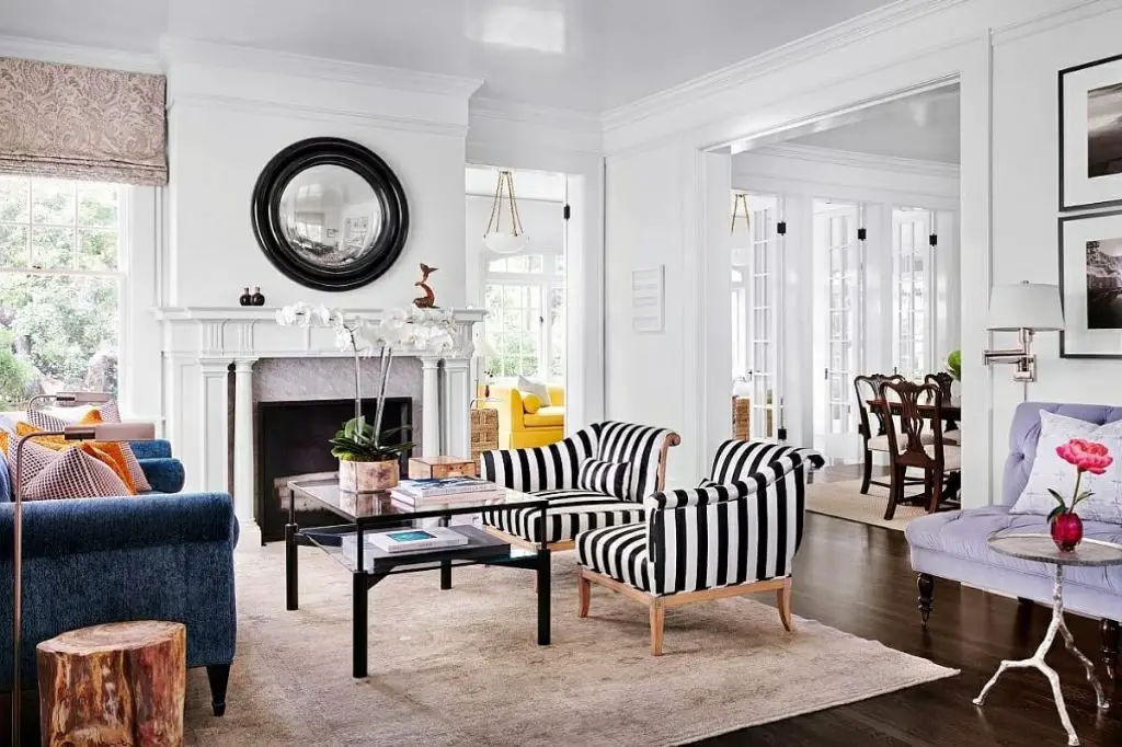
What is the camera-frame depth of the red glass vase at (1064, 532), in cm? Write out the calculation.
Edge pixels: (1066, 512), (1066, 551)
Physical span parallel to the image plane: about 11.6 cm
Span in pixels = 551 - 512 = 39 px
Focal length: about 980 px
Depth = focal length * physical span / span in pixels = 980 * 11.6 / 39 = 291.5 cm
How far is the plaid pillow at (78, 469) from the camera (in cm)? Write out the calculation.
Edge pixels: (23, 497), (131, 492)
Physical span parallel to the image plane: about 36.8 cm
Span in pixels = sqrt((131 - 23)^2 + (497 - 492)^2) = 108 px
Depth = focal length * physical span / span in pixels = 980 * 36.8 / 108 = 333.9 cm
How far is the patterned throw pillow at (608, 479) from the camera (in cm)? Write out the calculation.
Edge pixels: (579, 475), (629, 481)
Physical span parallel to the image plane: about 26.7 cm
Span in pixels = sqrt((629 - 579)^2 + (481 - 475)^2) = 50 px
Depth = focal length * physical span / span in pixels = 980 * 26.7 / 50 = 523.3 cm
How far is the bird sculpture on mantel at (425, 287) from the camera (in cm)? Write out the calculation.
Edge pixels: (426, 263), (423, 308)
Physical span parallel to the image plane: about 23.5 cm
Span in pixels = sqrt((426 - 423)^2 + (308 - 263)^2) = 45 px
Depth = focal length * physical span / span in pixels = 980 * 23.5 / 45 = 511.8 cm
